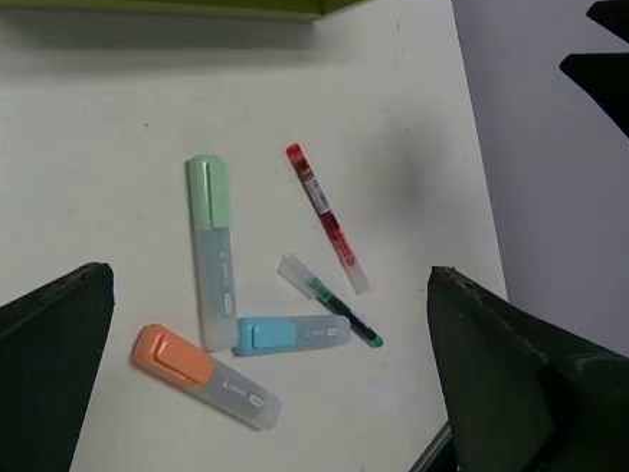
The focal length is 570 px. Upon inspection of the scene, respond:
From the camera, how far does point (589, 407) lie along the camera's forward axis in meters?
0.07

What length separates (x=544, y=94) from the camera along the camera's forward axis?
72.4cm

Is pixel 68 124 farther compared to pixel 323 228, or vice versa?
pixel 323 228

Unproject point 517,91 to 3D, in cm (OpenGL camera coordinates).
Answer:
(26.5, 18.9, -74.1)

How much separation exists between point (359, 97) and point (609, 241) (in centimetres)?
42.1

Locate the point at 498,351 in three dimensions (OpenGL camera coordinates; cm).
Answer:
(3.2, -2.0, -10.1)

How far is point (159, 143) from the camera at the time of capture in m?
0.32

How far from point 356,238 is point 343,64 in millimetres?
152

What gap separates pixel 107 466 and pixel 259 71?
0.886ft

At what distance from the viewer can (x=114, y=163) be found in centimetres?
29.8

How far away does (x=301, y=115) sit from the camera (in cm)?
43.6

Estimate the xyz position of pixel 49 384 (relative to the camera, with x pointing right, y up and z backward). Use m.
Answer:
(-0.052, -0.030, -0.110)

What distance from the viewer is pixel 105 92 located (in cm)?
29.7

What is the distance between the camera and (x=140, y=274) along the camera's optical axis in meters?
0.31

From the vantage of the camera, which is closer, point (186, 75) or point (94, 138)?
point (94, 138)

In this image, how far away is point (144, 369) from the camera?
0.30m

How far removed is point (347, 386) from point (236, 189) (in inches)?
7.48

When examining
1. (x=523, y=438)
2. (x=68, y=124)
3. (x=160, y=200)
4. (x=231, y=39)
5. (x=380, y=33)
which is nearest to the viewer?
(x=523, y=438)

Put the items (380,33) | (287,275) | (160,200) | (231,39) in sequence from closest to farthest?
(160,200) < (231,39) < (287,275) < (380,33)

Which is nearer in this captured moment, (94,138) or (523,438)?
(523,438)

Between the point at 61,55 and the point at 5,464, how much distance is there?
0.24m

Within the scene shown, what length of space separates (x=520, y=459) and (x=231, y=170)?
0.30 m

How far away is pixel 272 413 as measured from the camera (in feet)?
1.25
